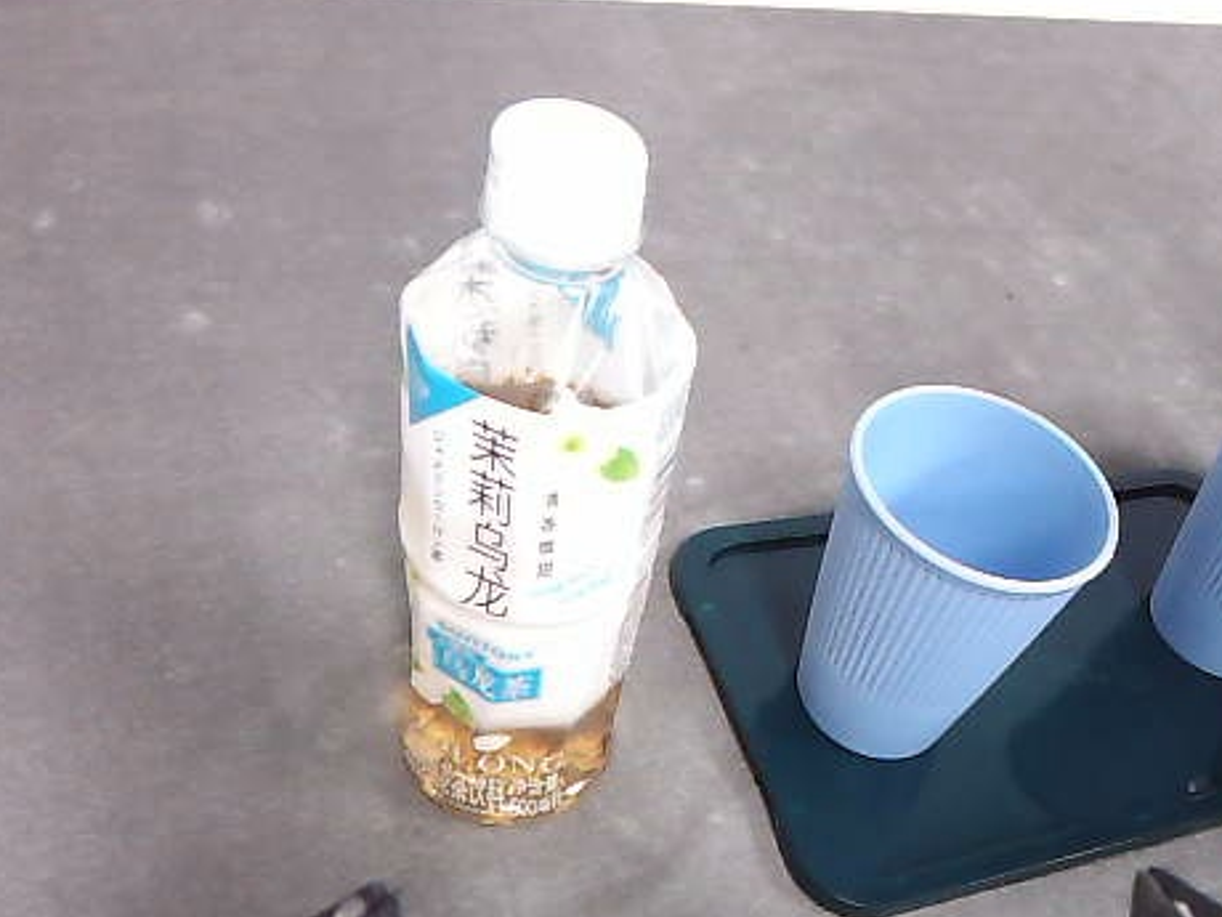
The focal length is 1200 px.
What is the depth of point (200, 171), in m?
0.52
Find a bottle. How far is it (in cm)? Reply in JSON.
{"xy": [545, 341], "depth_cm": 24.1}
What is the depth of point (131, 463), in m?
0.42
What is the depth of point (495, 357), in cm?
24.2
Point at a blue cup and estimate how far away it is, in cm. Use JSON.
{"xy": [976, 516], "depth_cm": 39.9}
